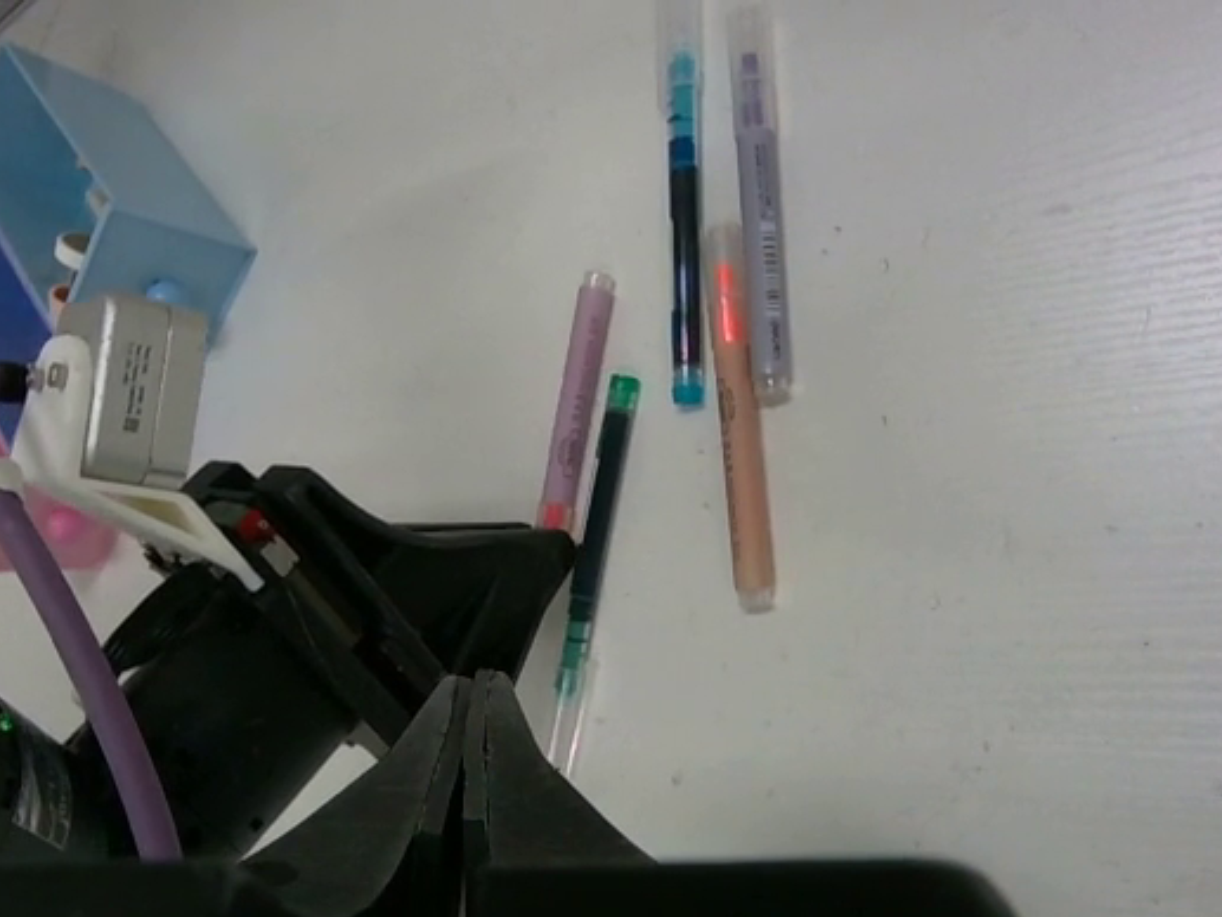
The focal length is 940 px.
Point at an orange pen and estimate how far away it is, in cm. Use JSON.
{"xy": [750, 525], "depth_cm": 28.0}
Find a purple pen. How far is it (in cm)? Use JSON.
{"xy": [596, 296], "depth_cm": 32.2}
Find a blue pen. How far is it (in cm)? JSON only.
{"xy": [681, 34], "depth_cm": 30.2}
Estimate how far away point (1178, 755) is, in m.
0.218
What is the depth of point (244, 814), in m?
0.234
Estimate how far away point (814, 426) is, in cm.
27.5
